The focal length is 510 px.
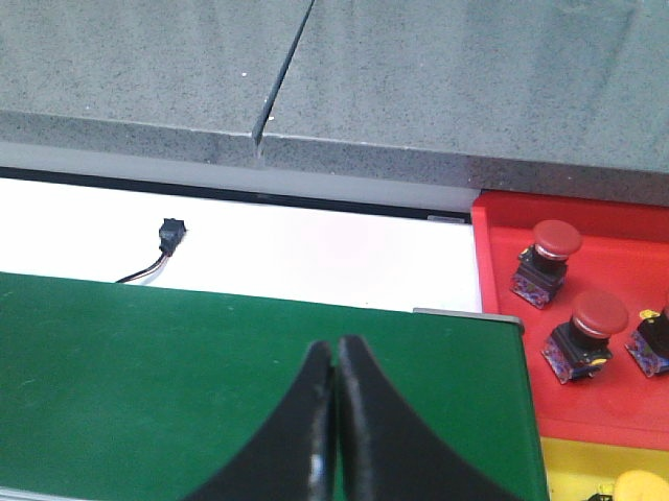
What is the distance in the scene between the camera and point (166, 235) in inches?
19.31

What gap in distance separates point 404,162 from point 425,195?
5.8cm

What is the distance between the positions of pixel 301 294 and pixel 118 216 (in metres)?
0.21

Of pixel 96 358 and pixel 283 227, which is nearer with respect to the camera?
pixel 96 358

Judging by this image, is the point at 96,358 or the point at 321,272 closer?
the point at 96,358

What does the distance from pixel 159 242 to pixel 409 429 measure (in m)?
0.46

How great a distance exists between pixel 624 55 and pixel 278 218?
445 mm

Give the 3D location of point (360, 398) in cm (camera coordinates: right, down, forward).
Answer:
(0.4, 2.7, 8.7)

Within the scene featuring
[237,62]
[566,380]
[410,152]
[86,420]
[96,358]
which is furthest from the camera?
[237,62]

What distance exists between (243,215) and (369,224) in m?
0.13

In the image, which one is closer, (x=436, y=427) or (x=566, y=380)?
(x=436, y=427)

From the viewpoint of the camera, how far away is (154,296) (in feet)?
1.21

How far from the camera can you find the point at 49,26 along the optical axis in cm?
61.1

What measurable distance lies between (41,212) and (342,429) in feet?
1.73

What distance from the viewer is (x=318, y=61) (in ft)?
1.87

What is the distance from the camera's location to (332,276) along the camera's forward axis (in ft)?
1.57

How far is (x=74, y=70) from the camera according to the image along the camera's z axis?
54.1cm

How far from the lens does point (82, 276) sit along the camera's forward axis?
18.49 inches

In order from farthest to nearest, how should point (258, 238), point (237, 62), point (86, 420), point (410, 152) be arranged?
point (237, 62), point (258, 238), point (410, 152), point (86, 420)

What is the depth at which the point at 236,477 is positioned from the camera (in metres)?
0.07

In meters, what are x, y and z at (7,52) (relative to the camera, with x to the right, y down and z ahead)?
(-0.361, -0.205, 0.564)

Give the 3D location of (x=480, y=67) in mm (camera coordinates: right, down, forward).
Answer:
(158, -192, 572)

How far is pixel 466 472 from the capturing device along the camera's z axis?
0.07 m
